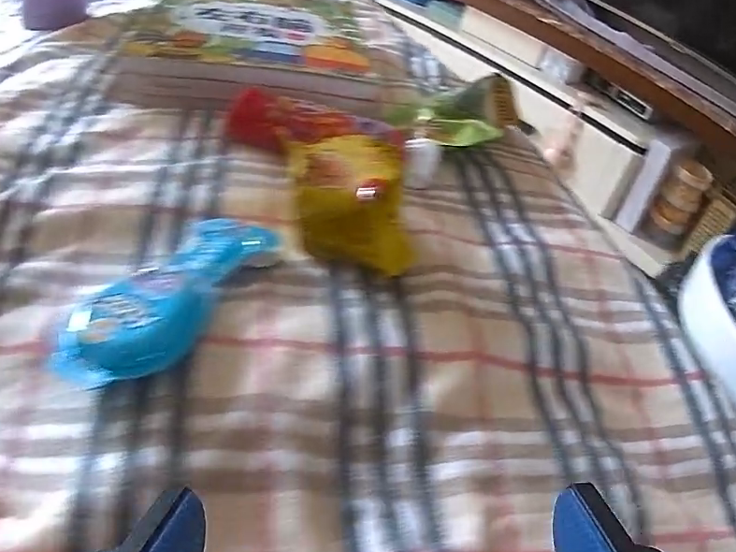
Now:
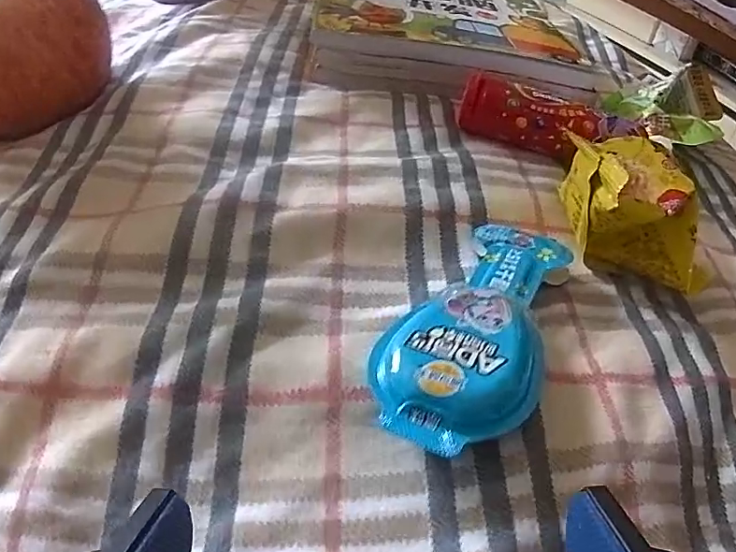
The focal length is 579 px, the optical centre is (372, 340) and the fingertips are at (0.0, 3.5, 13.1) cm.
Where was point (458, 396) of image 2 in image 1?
[103, 344]
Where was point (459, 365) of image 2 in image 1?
[116, 321]
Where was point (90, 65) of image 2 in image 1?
out of view
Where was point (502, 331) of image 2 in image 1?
[168, 297]
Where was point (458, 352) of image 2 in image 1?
[121, 312]
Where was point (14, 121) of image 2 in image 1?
out of view
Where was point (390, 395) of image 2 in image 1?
[65, 344]
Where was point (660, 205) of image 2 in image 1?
[357, 192]
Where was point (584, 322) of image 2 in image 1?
[276, 298]
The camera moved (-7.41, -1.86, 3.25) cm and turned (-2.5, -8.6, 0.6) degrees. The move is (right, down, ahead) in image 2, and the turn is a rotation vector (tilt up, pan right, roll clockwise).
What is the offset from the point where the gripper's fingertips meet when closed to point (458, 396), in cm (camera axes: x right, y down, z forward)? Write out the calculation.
Same point in image 1: (103, 344)
Lens distortion: too large to triangulate
Estimated depth ≈ 13.6 cm
Right of the camera = (x - centre x) * depth / focal length = (458 - 372) * 13.6 / 579 = 2.0 cm
Down from the camera = (y - centre y) * depth / focal length = (396 - 340) * 13.6 / 579 = 1.3 cm
From the fingertips = (right, down, depth) - fingertips = (2.0, 1.3, 13.6) - (0.0, 3.5, 13.1) = (2.0, -2.2, 0.5) cm
If I closed now, would that point be between the fingertips? no
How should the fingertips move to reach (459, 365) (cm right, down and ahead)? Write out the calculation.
Same point in image 1: (116, 321)
Lens distortion: too large to triangulate
Estimated depth ≈ 14.2 cm
Right of the camera = (x - centre x) * depth / focal length = (459 - 372) * 14.2 / 579 = 2.1 cm
Down from the camera = (y - centre y) * depth / focal length = (365 - 340) * 14.2 / 579 = 0.6 cm
From the fingertips = (right, down, depth) - fingertips = (2.1, 0.6, 14.2) - (0.0, 3.5, 13.1) = (2.1, -2.9, 1.1) cm
If I closed now, would that point be between the fingertips? no
